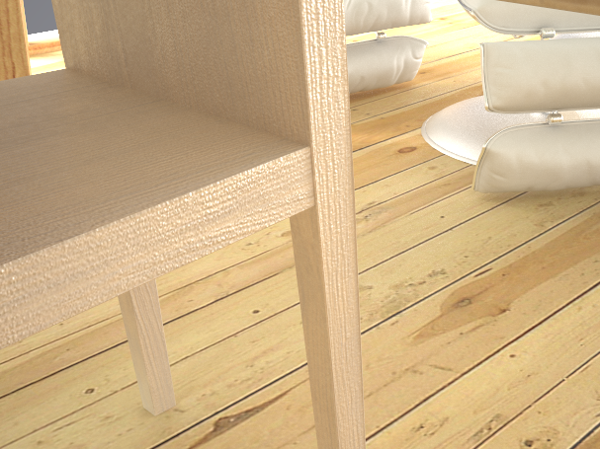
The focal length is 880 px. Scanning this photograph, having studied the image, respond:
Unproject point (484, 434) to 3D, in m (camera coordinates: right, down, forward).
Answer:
(0.21, 0.24, 1.03)

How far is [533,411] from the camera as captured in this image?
107 centimetres

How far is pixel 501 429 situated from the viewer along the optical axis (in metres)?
1.04

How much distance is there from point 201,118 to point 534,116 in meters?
1.36

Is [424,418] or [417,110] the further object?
[417,110]

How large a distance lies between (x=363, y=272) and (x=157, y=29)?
0.75 metres

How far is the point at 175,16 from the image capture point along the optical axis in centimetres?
71

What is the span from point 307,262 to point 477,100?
4.85 feet

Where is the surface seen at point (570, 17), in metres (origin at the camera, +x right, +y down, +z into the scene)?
(0.50, -0.38, 1.62)

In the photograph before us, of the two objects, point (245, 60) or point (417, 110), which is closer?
point (245, 60)

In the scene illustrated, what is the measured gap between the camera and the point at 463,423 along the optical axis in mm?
1051

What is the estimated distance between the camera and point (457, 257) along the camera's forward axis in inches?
57.1

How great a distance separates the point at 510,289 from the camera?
53.0 inches

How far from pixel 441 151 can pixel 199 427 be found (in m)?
1.04

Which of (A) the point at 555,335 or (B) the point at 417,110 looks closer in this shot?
(A) the point at 555,335

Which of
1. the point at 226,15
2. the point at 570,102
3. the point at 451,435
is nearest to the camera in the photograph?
the point at 226,15

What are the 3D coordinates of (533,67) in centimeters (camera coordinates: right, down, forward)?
(41, -27, 153)

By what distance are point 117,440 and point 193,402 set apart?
4.3 inches

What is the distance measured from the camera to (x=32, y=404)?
1.10 meters

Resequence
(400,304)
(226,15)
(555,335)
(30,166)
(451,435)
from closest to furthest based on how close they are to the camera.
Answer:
(30,166) < (226,15) < (451,435) < (555,335) < (400,304)

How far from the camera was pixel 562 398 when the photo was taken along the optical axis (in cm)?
109

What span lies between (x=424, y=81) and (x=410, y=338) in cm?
136

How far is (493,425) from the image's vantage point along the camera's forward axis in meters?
1.05
